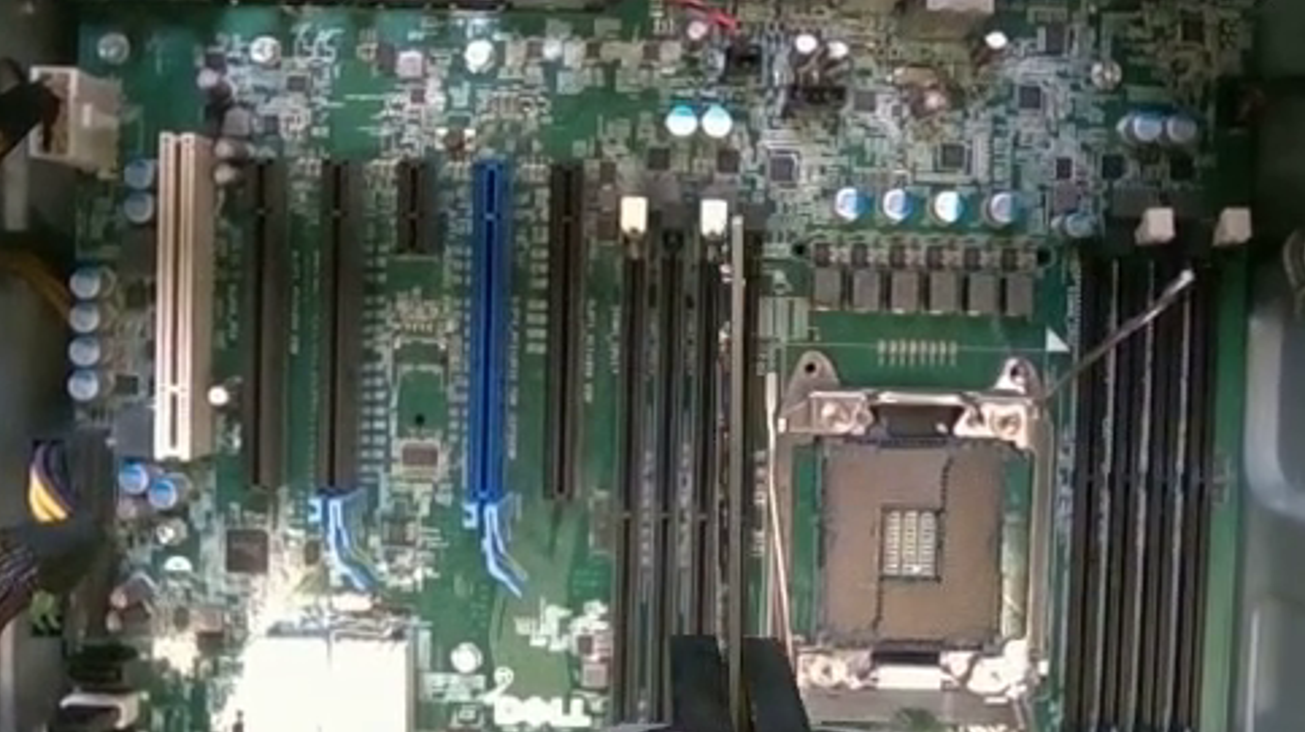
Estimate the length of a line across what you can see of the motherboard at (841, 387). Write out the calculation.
Physical span ~ 30.6 cm
Endpoints: (116, 443), (1239, 357)
Apparent span = sqrt((1239 - 116)**2 + (443 - 357)**2) = 1126 px
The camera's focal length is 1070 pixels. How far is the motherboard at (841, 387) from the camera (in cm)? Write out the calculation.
Distance from the camera = focal length * physical span / apparent span = 1070 * 30.6 / 1126 = 29.1 cm
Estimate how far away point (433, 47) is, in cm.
28.9
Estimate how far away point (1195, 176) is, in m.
0.29
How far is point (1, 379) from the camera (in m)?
0.27
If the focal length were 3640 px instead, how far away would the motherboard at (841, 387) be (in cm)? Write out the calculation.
Distance from the camera = focal length * physical span / apparent span = 3640 * 30.6 / 1126 = 98.9 cm
